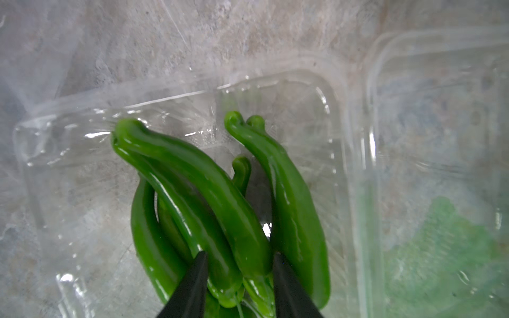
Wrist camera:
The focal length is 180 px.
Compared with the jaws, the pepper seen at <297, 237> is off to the right.
